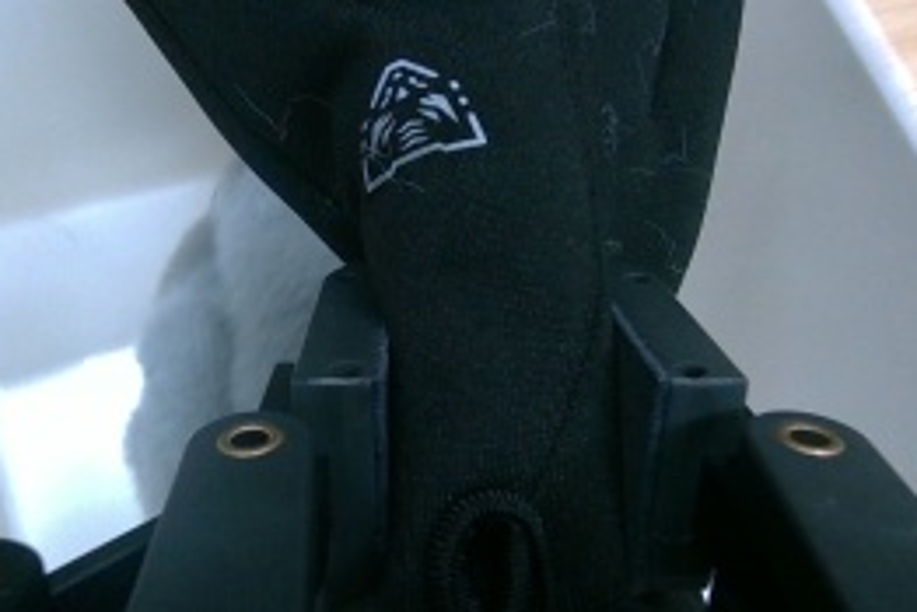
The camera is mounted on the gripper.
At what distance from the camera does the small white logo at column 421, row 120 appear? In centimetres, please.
10
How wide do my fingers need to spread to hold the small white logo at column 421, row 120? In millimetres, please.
15
